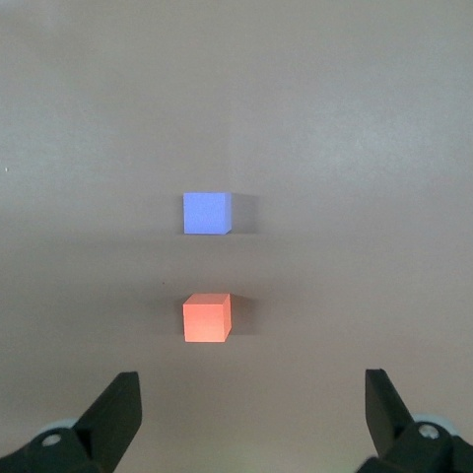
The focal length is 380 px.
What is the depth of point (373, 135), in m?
0.585
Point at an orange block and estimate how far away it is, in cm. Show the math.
Position in the image: (207, 310)
Opposite edges: (207, 294), (207, 341)
Span in the image = 341 - 294 = 47 px
Real span ≈ 7.4 cm
Distance = focal length · real span / span in the image = 380 · 7.4 / 47 = 59.8 cm
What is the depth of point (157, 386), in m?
0.665
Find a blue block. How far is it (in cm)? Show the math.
Position in the image: (207, 209)
Opposite edges: (207, 192), (207, 234)
Span in the image = 234 - 192 = 42 px
Real span ≈ 6.0 cm
Distance = focal length · real span / span in the image = 380 · 6.0 / 42 = 54.3 cm
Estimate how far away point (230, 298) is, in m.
0.633
